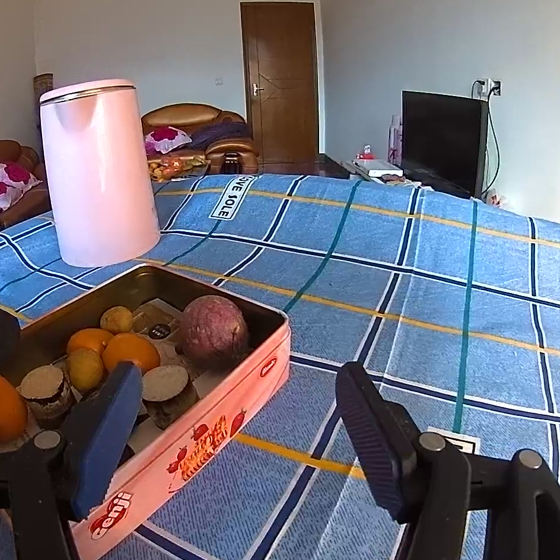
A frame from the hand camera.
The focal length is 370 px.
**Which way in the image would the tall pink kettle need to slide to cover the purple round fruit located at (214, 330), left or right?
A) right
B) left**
A)

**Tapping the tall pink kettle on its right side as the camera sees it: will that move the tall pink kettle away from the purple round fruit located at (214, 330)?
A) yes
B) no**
A)

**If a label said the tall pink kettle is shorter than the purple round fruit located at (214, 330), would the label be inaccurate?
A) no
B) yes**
B)

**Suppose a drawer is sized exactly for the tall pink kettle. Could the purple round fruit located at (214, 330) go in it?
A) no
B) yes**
B)

